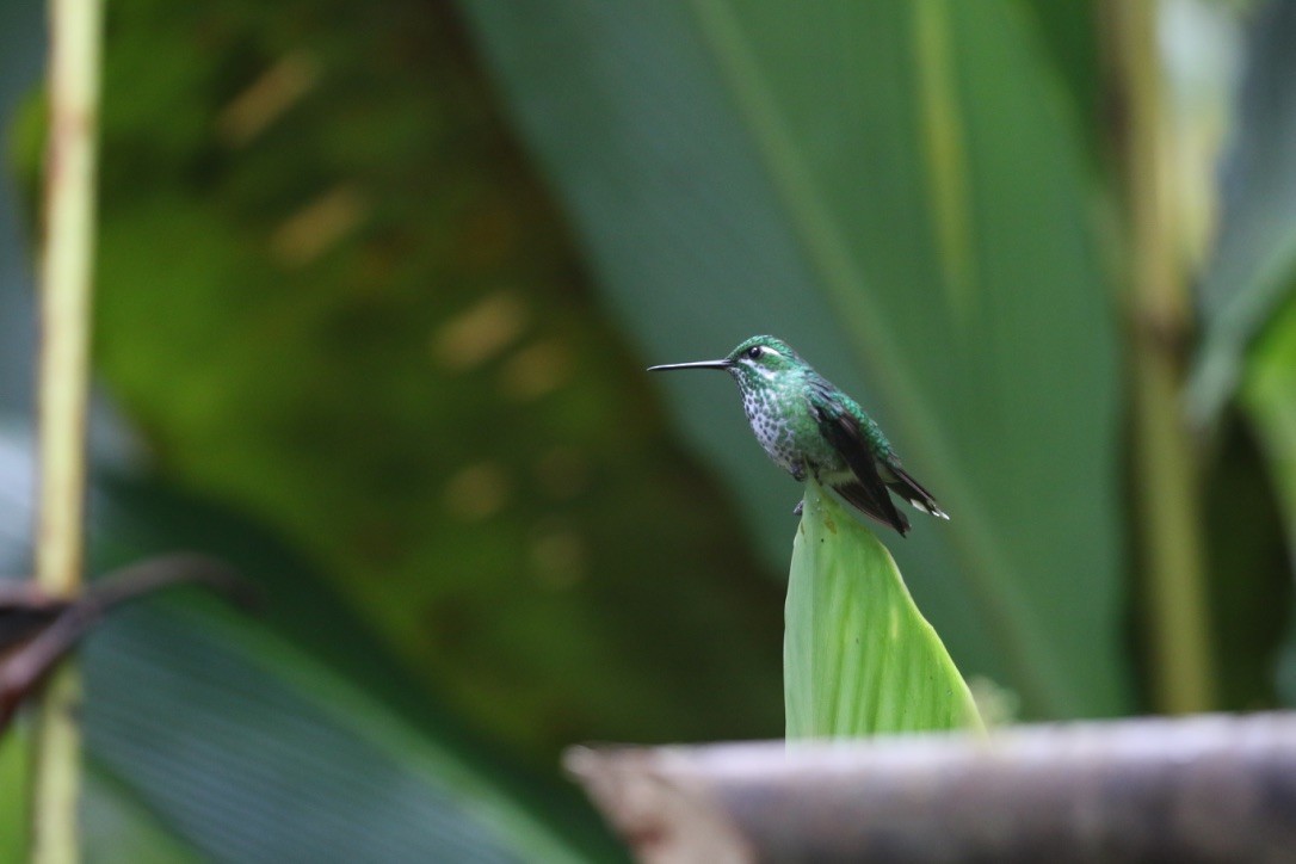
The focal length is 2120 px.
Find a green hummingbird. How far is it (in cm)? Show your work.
Pixel: (819, 432)
Edges: (732, 353), (949, 517)
Span in pixels = √((949 − 732)² + (517 − 353)²) = 272 px
True span ≈ 6.1 cm
Distance from the camera = focal length × true span / span in pixels = 2120 × 6.1 / 272 = 47.5 cm
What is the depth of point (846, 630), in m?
0.459
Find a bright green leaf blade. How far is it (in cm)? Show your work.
Pixel: (861, 639)
Edges: (807, 483), (902, 729)
Span in pixels = √((902 − 807)² + (729 − 483)²) = 264 px
True span ≈ 5.7 cm
Distance from the camera = focal length × true span / span in pixels = 2120 × 5.7 / 264 = 45.8 cm
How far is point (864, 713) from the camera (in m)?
0.462
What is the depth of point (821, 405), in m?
0.477
